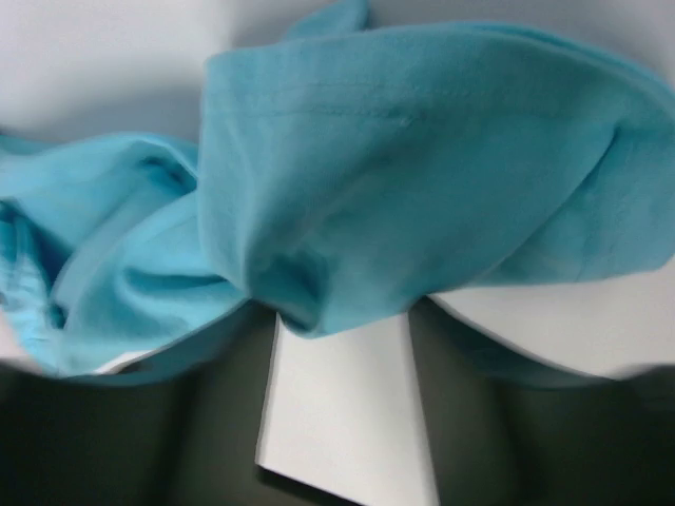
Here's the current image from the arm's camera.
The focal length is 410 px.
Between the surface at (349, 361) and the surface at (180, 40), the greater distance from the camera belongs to the surface at (349, 361).
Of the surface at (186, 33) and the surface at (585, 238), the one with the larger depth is the surface at (186, 33).
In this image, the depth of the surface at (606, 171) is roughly 13 cm.
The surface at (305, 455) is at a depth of 34 cm.
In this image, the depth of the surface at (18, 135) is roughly 26 cm.
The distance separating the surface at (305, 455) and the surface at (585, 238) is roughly 29 cm.
